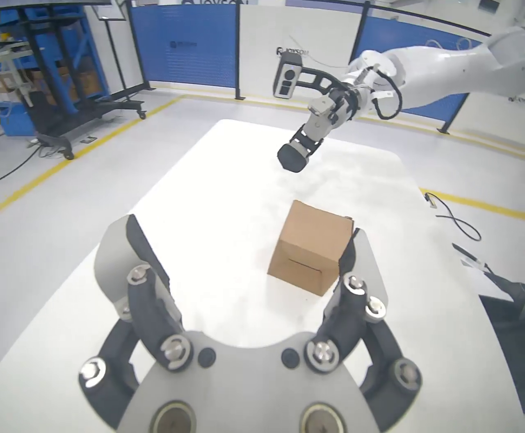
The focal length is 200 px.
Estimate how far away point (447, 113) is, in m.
2.369
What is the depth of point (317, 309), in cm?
24.8
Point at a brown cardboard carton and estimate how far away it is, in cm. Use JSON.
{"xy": [313, 254], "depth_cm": 22.1}
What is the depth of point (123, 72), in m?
2.605
